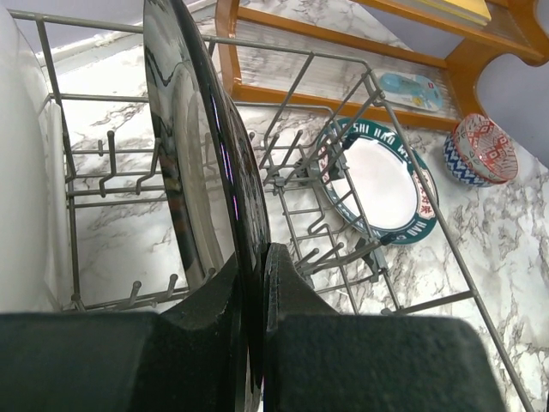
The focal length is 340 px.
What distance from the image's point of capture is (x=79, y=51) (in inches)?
15.91

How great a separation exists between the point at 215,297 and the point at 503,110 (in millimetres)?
830

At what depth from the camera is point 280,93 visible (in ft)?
1.486

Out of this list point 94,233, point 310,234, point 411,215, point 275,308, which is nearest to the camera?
point 275,308

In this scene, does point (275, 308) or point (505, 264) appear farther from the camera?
point (505, 264)

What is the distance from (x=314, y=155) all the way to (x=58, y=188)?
25.9cm

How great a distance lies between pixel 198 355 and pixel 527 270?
2.077 feet

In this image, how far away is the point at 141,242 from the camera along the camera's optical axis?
0.327m

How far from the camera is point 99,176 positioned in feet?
1.100

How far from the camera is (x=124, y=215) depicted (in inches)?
13.10

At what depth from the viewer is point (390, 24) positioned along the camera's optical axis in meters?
0.714

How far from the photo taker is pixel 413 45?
2.341 feet

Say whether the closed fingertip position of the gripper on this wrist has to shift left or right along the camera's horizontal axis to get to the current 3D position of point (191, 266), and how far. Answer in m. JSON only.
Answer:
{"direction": "left", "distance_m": 0.042}

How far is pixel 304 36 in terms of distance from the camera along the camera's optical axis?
57.5 centimetres

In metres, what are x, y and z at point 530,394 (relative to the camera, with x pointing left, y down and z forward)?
(-0.320, 0.232, 0.421)

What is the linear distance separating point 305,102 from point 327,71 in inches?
4.97

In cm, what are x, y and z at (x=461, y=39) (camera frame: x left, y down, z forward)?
(-36.5, -34.1, 66.1)

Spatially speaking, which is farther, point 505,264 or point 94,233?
point 505,264

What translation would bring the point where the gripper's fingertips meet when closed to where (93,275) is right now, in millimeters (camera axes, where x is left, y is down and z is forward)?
(157, 39, 150)

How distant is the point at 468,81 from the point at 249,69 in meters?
0.441

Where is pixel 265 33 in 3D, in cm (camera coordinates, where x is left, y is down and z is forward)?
(2.0, -28.4, 53.8)

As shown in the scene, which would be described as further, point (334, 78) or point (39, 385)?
point (334, 78)

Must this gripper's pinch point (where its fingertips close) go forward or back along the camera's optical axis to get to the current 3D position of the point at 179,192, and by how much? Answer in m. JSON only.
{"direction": "forward", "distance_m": 0.038}

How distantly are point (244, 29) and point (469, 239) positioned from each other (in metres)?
0.472

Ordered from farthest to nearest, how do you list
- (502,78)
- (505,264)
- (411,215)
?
1. (502,78)
2. (505,264)
3. (411,215)

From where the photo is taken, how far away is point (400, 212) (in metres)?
0.477

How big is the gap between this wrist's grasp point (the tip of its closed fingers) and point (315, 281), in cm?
24.2
